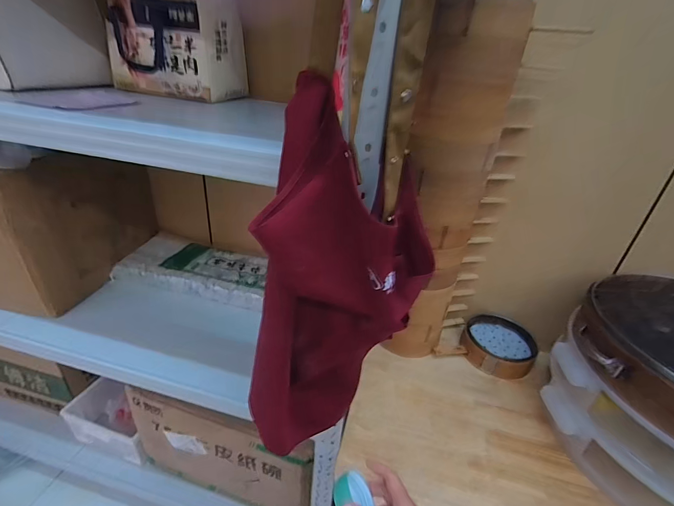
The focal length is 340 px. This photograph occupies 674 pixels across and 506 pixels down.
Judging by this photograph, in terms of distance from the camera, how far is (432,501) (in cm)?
64.1

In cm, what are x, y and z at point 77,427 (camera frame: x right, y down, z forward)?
(-86.7, 58.5, 112.9)

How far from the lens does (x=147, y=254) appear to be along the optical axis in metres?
1.098

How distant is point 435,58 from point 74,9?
2.674 feet

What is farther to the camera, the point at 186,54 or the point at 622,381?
the point at 186,54

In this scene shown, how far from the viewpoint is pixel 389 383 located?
0.839 m

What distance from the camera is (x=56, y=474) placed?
4.032 ft

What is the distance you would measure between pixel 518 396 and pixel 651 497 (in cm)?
26.3

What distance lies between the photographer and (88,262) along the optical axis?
3.062 feet

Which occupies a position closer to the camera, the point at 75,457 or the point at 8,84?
the point at 8,84

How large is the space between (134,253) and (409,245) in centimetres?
100.5

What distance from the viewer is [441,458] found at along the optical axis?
0.694m

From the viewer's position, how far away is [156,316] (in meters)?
0.958

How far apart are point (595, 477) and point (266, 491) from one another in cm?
83.6

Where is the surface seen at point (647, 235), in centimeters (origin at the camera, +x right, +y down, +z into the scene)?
(82.5, -4.7, 89.5)

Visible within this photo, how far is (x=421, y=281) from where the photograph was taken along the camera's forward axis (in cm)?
44.3

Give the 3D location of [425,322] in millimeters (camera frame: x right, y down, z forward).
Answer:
(226, 177, 860)

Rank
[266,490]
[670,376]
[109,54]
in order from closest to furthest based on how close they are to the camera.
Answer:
[670,376], [109,54], [266,490]

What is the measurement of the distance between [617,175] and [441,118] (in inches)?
20.23

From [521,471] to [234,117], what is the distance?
3.501ft

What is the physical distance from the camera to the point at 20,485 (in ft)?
3.866

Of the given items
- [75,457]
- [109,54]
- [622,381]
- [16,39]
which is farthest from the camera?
[75,457]

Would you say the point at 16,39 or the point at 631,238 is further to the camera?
the point at 631,238
